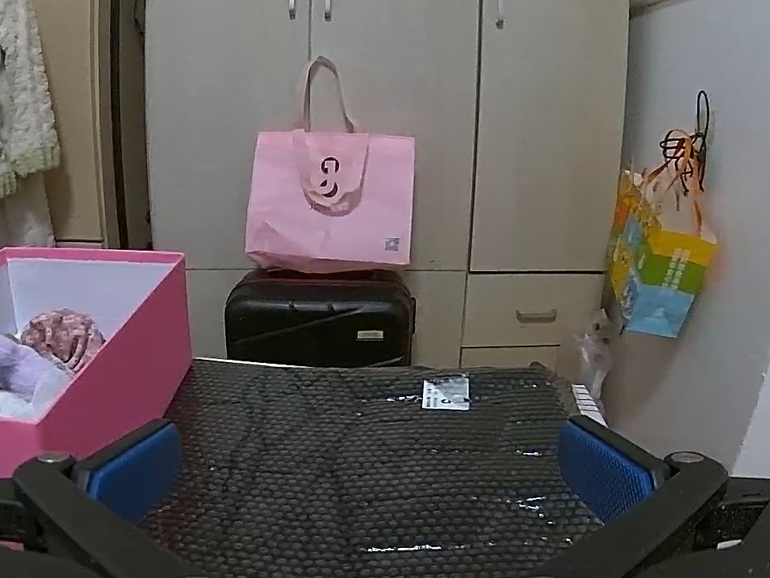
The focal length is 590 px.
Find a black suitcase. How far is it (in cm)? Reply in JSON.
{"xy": [281, 315], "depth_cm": 108.3}
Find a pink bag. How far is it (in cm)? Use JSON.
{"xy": [330, 197], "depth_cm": 111.8}
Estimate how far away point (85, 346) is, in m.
0.455
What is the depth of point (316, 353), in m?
1.102
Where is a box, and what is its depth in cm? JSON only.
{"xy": [145, 318], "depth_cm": 41.4}
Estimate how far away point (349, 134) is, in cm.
113.2
